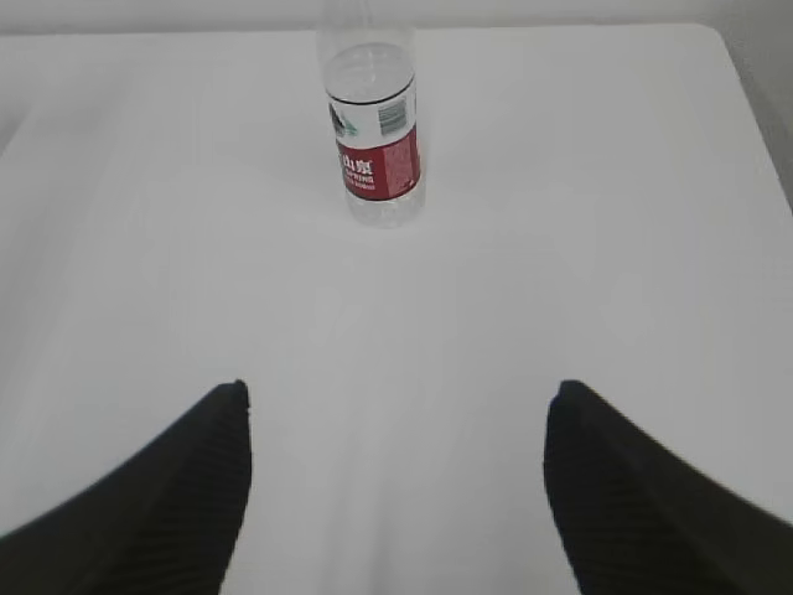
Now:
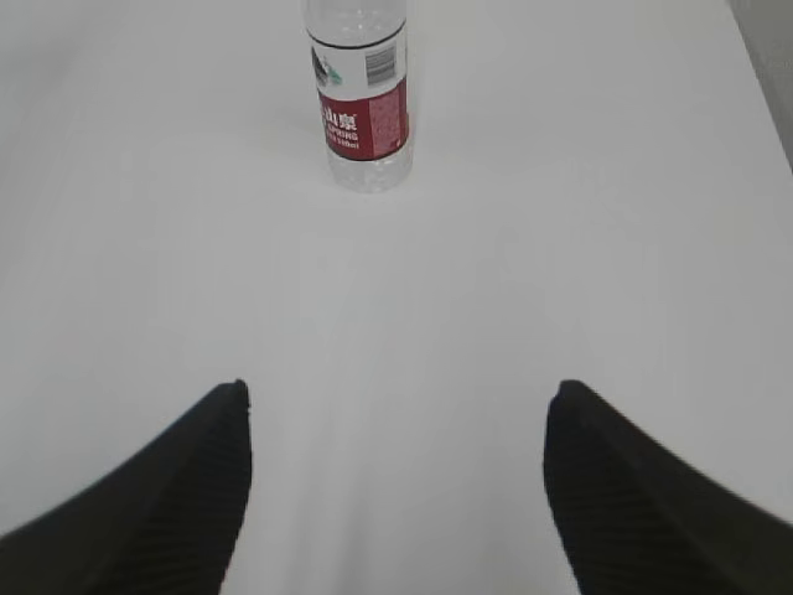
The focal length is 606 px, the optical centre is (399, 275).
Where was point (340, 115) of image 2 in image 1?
[356, 162]
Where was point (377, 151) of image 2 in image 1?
[392, 192]
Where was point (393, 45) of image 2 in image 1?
[403, 99]
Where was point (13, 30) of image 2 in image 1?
[50, 87]
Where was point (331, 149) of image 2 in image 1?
[349, 191]
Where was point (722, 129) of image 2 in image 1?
[716, 155]
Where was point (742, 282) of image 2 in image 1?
[738, 300]
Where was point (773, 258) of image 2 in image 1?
[767, 277]
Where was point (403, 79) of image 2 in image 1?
[413, 127]
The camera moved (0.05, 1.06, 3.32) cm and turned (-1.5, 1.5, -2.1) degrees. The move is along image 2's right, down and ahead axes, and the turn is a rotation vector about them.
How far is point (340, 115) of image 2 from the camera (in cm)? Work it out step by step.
In image 1: (356, 162)
Lens distortion: small
With the camera's turn undone = (356, 162) rotated by (1.5, -1.5, 2.1) degrees = (344, 143)
Parallax in y = 143 − 115 = 28 px
Pixels from centre = 143 − 275 = -132 px
Depth = (focal length × move down − pixels from centre × move ahead) / parallax = (606 × 1.06 − (-132) × 3.32) / 28 = (642.36 − (-438.24)) / 28 = 1080.6 / 28 = 38.6 cm
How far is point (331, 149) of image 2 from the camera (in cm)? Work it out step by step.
In image 1: (349, 191)
Lens distortion: small
With the camera's turn undone = (349, 191) rotated by (1.5, -1.5, 2.1) degrees = (336, 172)
Parallax in y = 172 − 149 = 23 px
Pixels from centre = 172 − 275 = -103 px
Depth = (focal length × move down − pixels from centre × move ahead) / parallax = (606 × 1.06 − (-103) × 3.32) / 23 = (642.36 − (-341.96)) / 23 = 984.32 / 23 = 42.8 cm
